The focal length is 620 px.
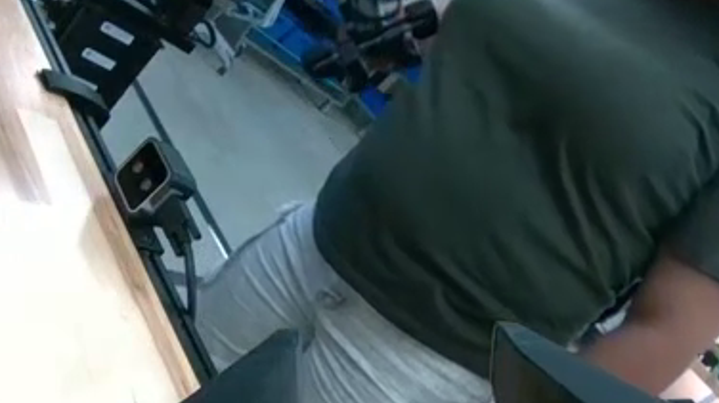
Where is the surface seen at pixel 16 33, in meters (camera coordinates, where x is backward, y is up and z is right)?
(-0.493, 0.135, -0.275)

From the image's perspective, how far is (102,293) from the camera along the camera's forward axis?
33.6 centimetres

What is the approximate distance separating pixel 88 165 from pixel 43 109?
55mm

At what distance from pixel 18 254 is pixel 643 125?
475 millimetres

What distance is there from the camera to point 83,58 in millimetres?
755

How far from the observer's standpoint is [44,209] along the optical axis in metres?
0.354

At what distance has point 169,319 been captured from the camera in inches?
14.26

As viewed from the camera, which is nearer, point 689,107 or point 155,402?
point 155,402

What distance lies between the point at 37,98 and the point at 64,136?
38mm

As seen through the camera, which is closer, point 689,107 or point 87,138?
point 87,138

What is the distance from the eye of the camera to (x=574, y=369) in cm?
8.5

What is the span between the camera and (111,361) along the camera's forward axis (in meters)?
0.302

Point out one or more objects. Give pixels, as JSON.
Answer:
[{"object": "person", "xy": [580, 182]}]

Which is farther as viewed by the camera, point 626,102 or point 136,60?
point 136,60

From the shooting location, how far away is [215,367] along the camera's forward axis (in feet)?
1.200

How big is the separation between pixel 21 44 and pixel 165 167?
190mm

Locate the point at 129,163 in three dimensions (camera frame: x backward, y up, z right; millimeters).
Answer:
(-420, 26, -158)

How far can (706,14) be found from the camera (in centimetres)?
58.4
